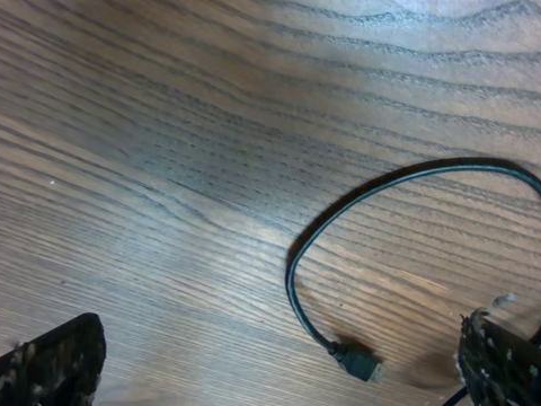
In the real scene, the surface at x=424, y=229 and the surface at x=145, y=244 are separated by fourteen centimetres, point to point.
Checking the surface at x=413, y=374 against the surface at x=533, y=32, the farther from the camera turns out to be the surface at x=413, y=374.
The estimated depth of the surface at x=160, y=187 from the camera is sixteen centimetres.
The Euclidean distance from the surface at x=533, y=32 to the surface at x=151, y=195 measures sixteen centimetres.
